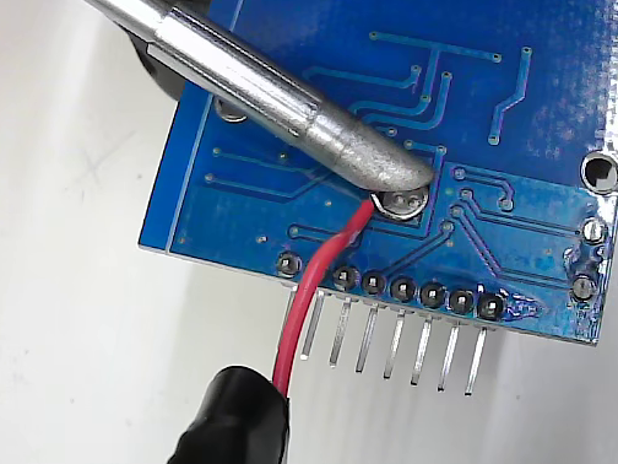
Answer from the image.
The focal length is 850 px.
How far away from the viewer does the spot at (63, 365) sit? Roughly 236 millimeters from the viewpoint.
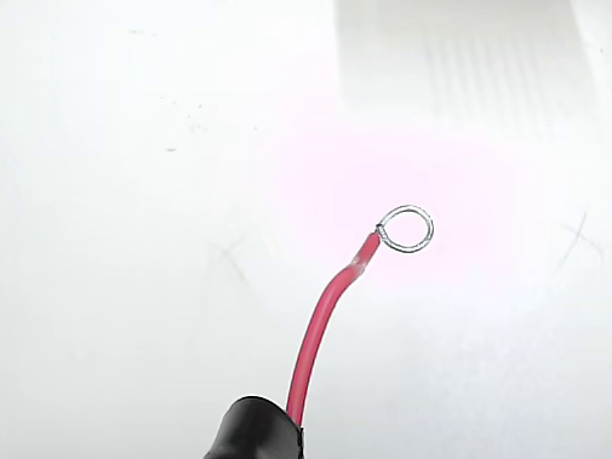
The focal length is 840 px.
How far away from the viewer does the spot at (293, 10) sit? Roughly 296 millimeters from the viewpoint.
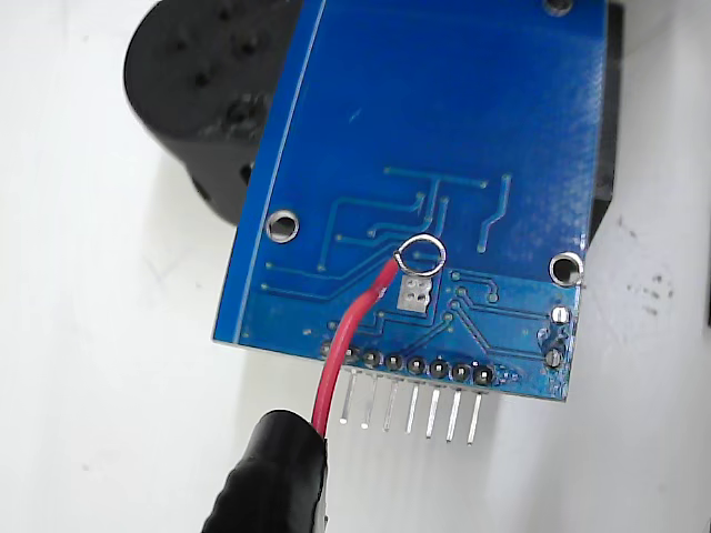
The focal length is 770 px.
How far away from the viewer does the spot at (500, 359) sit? Roughly 170 millimeters from the viewpoint.
